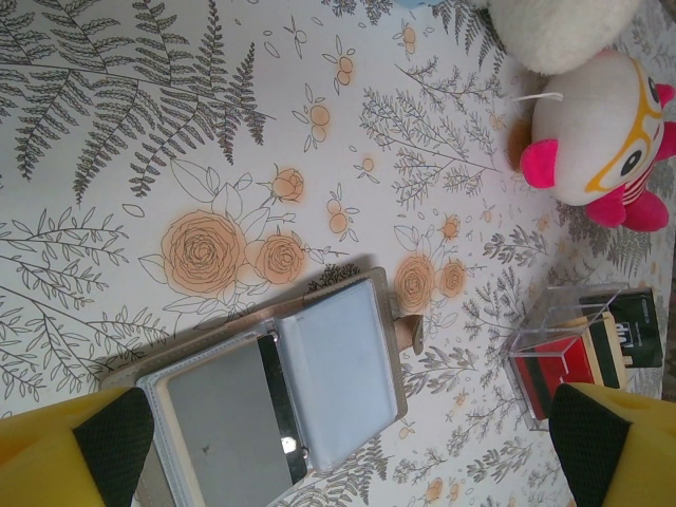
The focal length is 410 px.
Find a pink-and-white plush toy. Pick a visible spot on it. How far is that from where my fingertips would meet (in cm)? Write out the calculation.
Where the fingertips would meet: at (349, 404), depth ≈ 9.4 cm
Pink-and-white plush toy: at (599, 139), depth ≈ 30.3 cm
Forward = object depth − fingertip depth = 30.3 − 9.4 = 20.9 cm
Right of the fingertips ≈ 19.0 cm
Down from the fingertips ≈ -11.9 cm
Straight-line distance = √(forward² + right² + down²) = √(20.9² + 19.0² + (-11.9)²) = 30.6 cm
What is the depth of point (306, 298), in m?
0.226
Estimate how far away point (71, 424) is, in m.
0.072
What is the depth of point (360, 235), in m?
0.253
